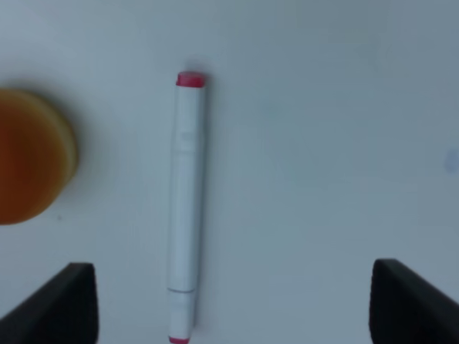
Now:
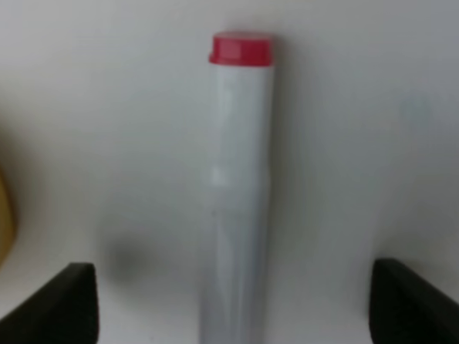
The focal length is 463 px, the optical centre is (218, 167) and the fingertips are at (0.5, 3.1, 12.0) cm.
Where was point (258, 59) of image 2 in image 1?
[196, 84]
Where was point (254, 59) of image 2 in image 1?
[195, 84]
